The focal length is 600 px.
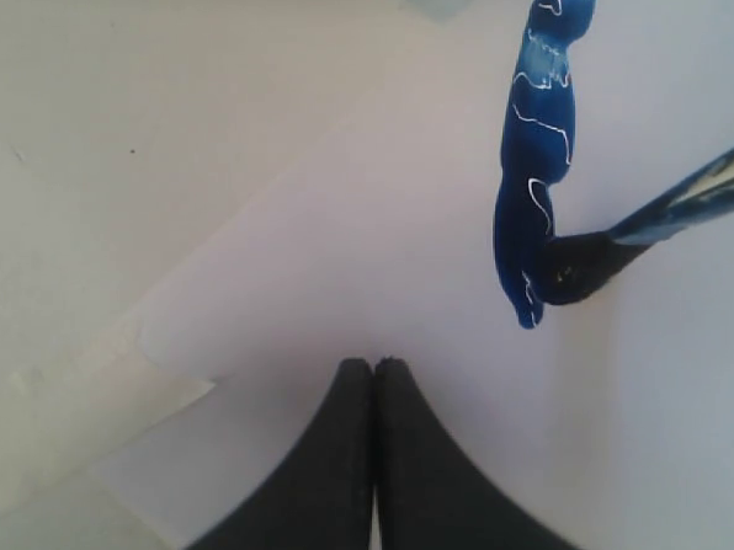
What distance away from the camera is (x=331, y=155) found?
0.147m

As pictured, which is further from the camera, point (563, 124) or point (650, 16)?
point (650, 16)

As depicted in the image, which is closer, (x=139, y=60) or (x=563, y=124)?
(x=139, y=60)

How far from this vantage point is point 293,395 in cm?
13.1

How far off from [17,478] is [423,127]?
0.387 ft

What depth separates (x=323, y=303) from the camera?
0.138 metres

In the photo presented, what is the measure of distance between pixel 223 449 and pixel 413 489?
0.059m

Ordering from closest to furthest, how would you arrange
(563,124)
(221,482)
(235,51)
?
1. (221,482)
2. (235,51)
3. (563,124)

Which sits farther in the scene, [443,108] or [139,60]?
[443,108]

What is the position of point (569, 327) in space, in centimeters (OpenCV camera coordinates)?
(5.3, 1.4, 16.0)

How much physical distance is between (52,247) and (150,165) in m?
0.026

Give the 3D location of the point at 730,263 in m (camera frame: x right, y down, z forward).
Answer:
(0.110, -0.004, 0.186)

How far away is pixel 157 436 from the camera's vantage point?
119mm

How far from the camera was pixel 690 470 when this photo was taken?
16.3 centimetres

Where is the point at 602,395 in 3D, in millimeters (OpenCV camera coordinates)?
(60, 31, 159)

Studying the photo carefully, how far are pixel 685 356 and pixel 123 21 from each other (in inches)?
6.62

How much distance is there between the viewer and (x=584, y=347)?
160mm

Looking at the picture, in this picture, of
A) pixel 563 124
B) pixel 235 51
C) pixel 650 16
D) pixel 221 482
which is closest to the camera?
pixel 221 482

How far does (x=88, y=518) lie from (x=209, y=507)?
0.021m

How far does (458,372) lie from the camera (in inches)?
5.73

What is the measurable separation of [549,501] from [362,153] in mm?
94

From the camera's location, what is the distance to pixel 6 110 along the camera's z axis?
123 millimetres

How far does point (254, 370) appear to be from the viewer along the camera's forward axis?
5.06 inches
